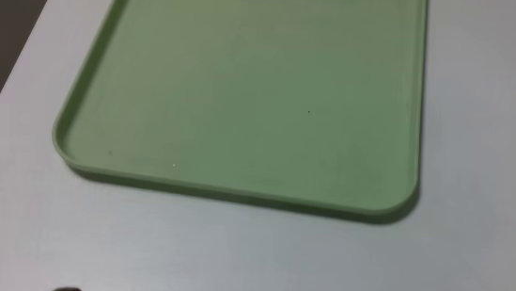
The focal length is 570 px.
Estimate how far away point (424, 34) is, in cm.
47.9
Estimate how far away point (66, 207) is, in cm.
37.8
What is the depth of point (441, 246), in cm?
37.9
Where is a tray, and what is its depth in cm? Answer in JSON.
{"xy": [256, 77], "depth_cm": 44.5}
